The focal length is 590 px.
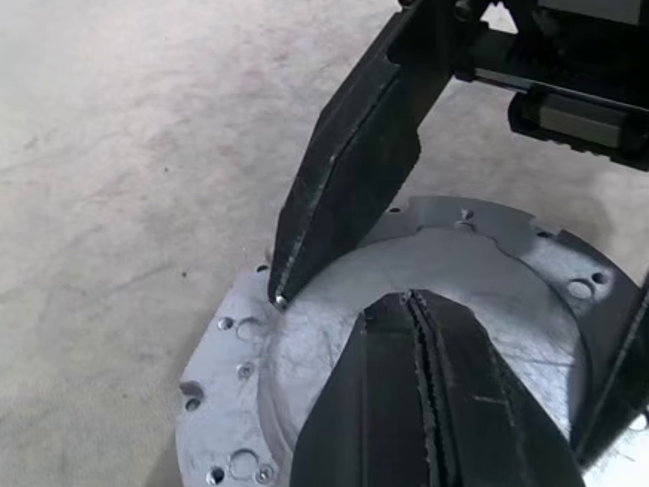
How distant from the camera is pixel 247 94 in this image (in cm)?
23.7

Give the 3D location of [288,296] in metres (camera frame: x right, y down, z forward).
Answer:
(-0.007, 0.011, 0.121)

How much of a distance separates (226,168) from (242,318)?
98mm

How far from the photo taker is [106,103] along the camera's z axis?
245 mm

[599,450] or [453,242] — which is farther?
[453,242]

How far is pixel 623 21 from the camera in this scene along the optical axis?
111mm

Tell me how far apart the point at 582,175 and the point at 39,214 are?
0.591 ft

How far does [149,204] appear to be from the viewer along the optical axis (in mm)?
199

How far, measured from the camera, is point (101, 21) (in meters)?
0.30

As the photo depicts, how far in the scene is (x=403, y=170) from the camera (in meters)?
0.14

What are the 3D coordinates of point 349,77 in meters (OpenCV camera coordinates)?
(0.006, -0.036, 0.130)

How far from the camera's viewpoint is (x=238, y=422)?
0.11 metres

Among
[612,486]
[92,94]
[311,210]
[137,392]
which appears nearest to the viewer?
[612,486]

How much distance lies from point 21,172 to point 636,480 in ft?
0.71

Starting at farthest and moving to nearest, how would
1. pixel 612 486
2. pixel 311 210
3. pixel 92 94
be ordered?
1. pixel 92 94
2. pixel 311 210
3. pixel 612 486

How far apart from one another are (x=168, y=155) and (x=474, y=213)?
0.13m

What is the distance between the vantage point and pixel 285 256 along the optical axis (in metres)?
0.12

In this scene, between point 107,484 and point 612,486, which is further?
point 107,484

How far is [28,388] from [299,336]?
0.09m

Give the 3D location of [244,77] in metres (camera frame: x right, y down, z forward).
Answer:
(-0.033, -0.068, 0.246)

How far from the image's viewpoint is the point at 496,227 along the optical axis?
0.13 m

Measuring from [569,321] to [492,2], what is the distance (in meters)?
0.07

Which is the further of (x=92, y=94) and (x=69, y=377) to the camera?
(x=92, y=94)
